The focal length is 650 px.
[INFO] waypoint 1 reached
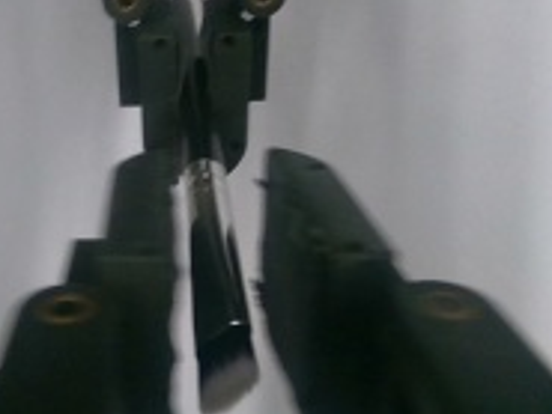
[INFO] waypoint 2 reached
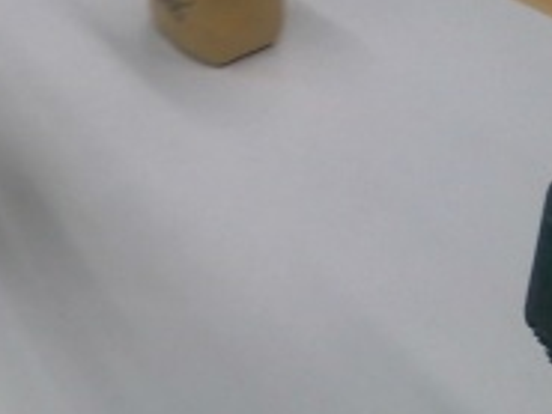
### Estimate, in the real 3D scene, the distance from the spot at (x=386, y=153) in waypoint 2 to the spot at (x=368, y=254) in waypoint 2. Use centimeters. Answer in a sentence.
My estimate is 6.6 centimeters.

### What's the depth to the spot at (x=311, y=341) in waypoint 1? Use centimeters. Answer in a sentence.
The camera is 8.2 centimeters from the spot at (x=311, y=341) in waypoint 1.

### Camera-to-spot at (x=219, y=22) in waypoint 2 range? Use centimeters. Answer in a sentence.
I'd say 34.8 centimeters.

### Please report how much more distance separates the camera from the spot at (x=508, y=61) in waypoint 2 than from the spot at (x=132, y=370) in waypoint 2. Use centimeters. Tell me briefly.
Around 15.5 centimeters, I think.

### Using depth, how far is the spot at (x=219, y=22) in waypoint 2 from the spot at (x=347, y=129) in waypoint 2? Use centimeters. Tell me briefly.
Close to 9.0 centimeters.

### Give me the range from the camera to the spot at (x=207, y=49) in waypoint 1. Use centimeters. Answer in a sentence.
The depth is 13.8 centimeters.

